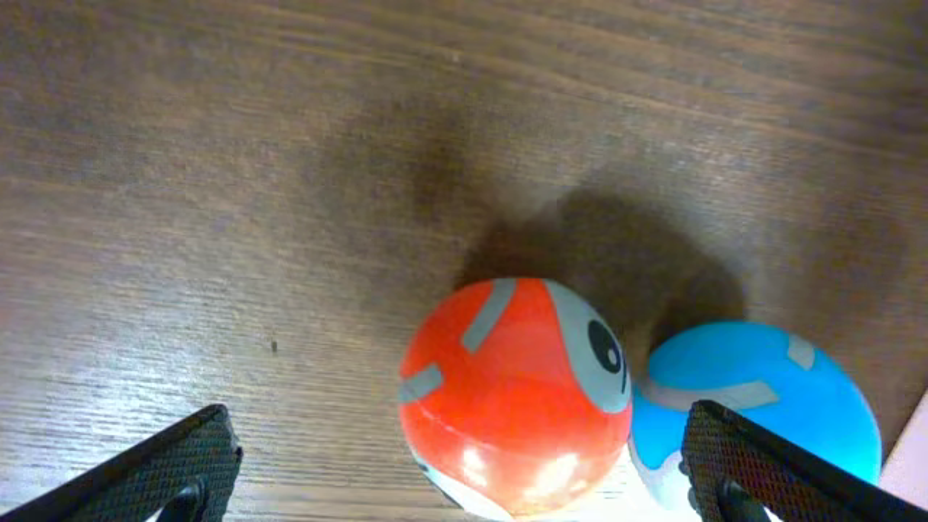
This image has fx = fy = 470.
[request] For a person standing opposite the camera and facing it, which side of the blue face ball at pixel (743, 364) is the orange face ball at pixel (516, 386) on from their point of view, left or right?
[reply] right
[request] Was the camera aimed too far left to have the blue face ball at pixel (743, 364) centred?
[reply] yes
